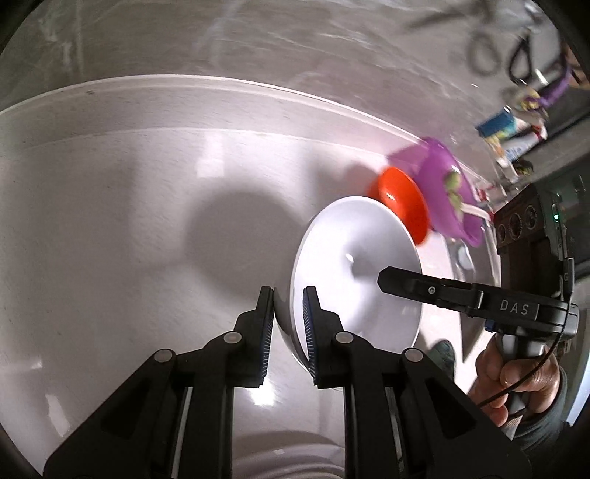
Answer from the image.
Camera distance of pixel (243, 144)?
Around 231 mm.
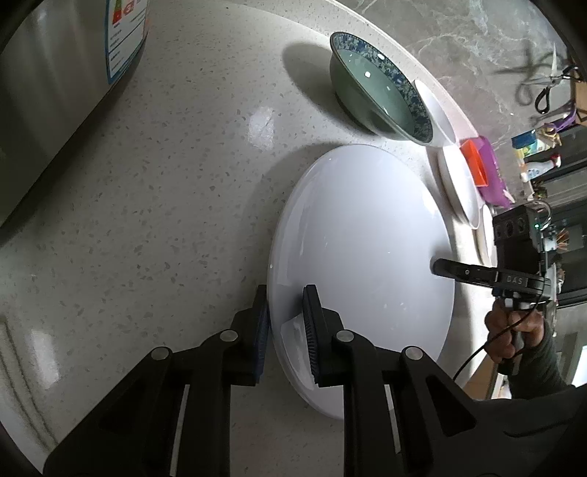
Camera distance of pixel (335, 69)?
Around 168 mm.
